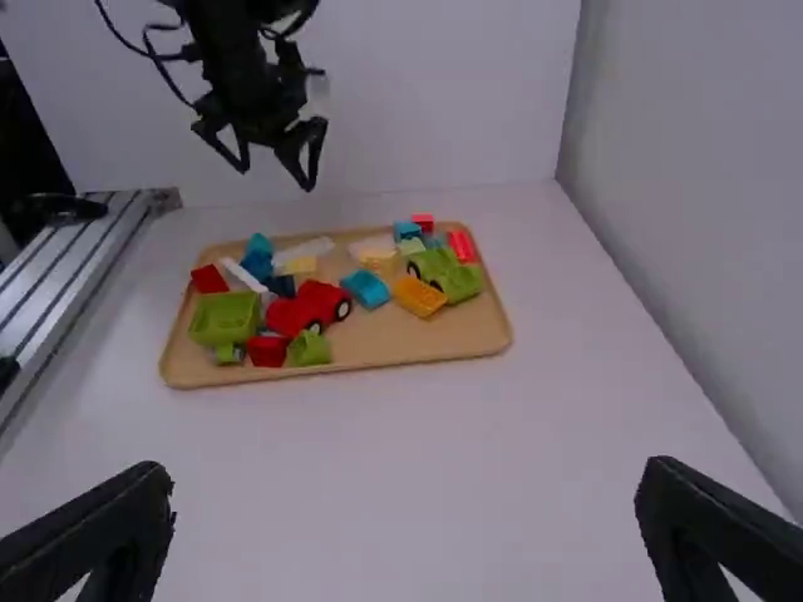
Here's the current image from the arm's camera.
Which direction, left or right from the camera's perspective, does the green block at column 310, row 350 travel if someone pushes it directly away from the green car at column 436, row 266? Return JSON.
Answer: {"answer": "left"}
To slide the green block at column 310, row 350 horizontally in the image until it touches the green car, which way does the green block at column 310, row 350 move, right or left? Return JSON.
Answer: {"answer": "right"}
